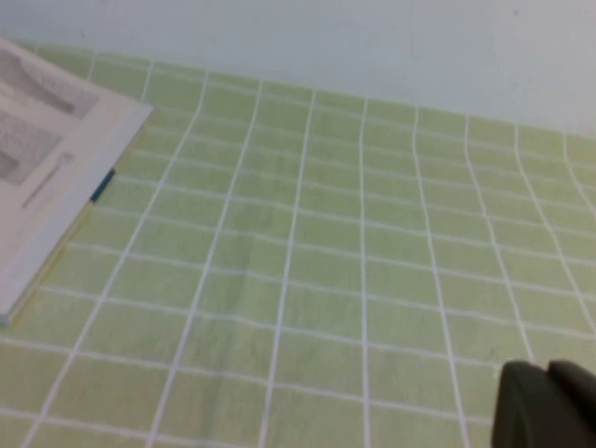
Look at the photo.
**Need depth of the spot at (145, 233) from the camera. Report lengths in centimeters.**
about 38.1 cm

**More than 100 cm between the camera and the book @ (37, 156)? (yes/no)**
no

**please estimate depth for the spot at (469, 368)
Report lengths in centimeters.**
about 33.9 cm

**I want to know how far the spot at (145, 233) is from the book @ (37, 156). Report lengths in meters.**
about 0.100 m

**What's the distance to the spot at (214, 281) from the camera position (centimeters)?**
about 35.7 cm

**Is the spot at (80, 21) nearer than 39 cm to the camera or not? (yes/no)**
no

